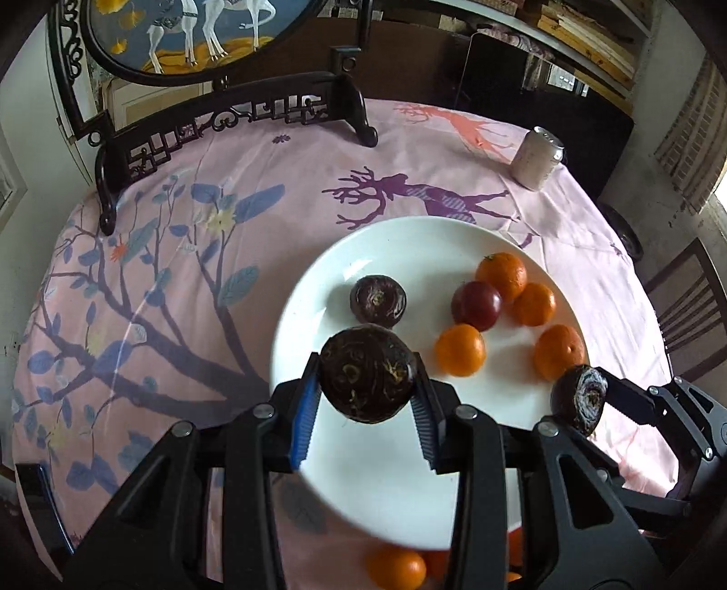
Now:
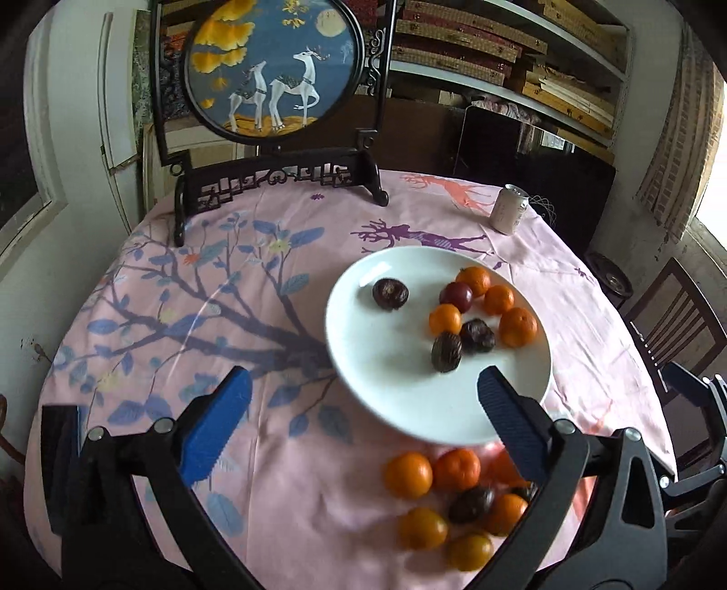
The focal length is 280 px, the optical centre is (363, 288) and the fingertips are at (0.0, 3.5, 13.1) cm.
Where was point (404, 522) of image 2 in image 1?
out of view
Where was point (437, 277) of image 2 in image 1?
[450, 263]
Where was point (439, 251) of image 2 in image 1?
[451, 222]
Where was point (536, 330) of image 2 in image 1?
[583, 361]
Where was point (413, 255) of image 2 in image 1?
[414, 231]
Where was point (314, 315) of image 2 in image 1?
[261, 342]
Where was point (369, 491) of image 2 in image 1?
[350, 582]
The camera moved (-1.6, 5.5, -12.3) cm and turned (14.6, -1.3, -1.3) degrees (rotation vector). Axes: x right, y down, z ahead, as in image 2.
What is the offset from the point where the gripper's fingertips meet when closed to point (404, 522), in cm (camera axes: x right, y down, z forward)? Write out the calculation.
In image 1: out of view, so can't triangulate
Estimated depth: about 14.8 cm
Right of the camera: about 3.0 cm
Down from the camera: about 17.1 cm
From the fingertips = (right, down, depth) - fingertips = (3.0, 17.1, 14.8) - (0.0, 3.5, 13.1) = (3.0, 13.6, 1.7) cm
Would the fingertips close on that exact spot? no
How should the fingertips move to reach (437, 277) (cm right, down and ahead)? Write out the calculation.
In image 1: (450, 263)
Lens distortion: small
Corrected for the turn = (450, 263) rotated by (-14.6, 1.3, 1.3) degrees = (458, 337)
Shift in y = 337 - 277 = 60 px
Pixels from centre = 337 - 288 = 49 px
Depth = (focal length * move down - pixels from centre * move ahead) / shift = (280 * 5.5 - 49 * (-12.3)) / 60 = (1540 - (-602.7)) / 60 = 2142.7 / 60 = 35.7 cm
Right of the camera: about 9.7 cm
Down from the camera: about -1.4 cm
From the fingertips = (right, down, depth) - fingertips = (9.7, -1.4, 35.7) - (0.0, 3.5, 13.1) = (9.7, -4.9, 22.6) cm
Would the fingertips close on that exact spot? no
